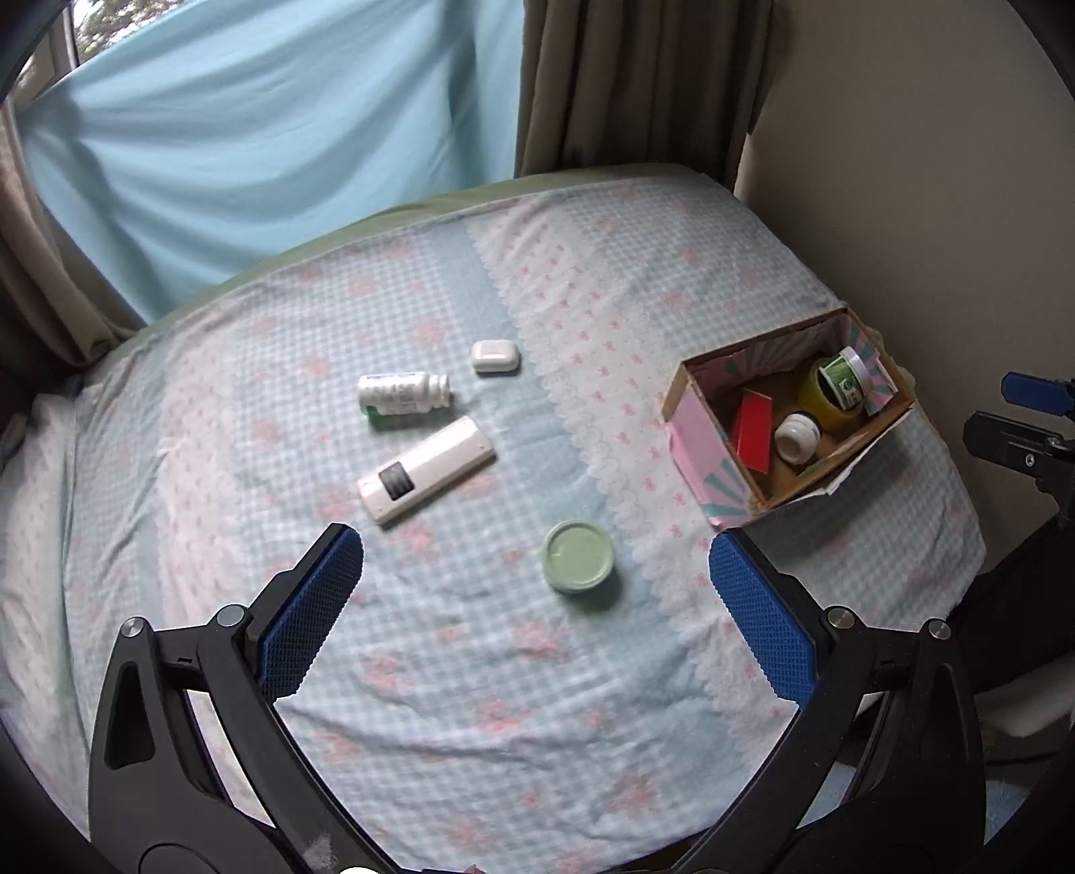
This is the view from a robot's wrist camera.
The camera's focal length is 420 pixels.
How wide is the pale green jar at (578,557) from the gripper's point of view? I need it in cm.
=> 6.7 cm
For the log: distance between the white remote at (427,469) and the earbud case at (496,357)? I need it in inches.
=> 6.4 in
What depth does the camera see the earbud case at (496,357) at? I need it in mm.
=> 502 mm
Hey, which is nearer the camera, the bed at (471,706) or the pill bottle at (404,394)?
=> the bed
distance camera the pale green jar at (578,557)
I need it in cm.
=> 36.6 cm
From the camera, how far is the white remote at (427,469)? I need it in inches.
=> 17.0 in
